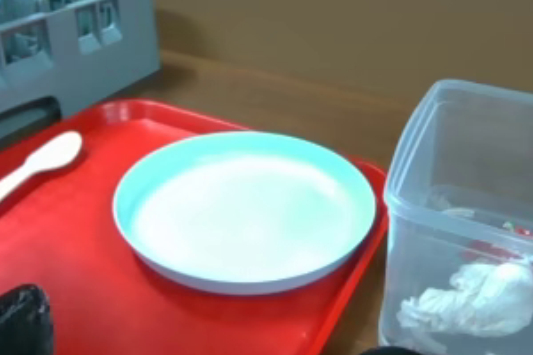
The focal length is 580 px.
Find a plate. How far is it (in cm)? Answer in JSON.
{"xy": [246, 205], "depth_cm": 42.9}
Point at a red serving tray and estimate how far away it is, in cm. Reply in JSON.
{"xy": [175, 354], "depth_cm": 30.5}
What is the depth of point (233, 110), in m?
0.578
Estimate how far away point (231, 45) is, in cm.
68.4
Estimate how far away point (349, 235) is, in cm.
39.7
